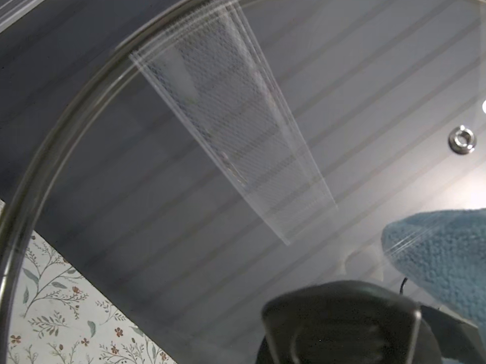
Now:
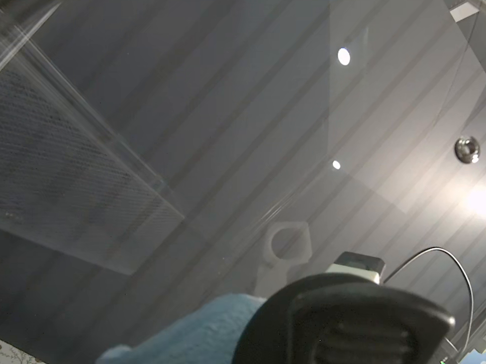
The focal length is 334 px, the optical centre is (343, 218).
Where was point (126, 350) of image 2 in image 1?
moved
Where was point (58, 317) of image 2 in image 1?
[91, 224]
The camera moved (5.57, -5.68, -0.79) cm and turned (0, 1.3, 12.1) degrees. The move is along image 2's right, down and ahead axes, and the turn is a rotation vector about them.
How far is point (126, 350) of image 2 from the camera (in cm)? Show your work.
Same point in image 1: it moved, so can't triangulate
Estimated depth ≈ 9.4 cm
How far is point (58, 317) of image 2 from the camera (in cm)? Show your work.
Same point in image 1: (91, 224)
Lens distortion: small, but non-square pixels can throw off triangulation
Estimated depth ≈ 58.3 cm
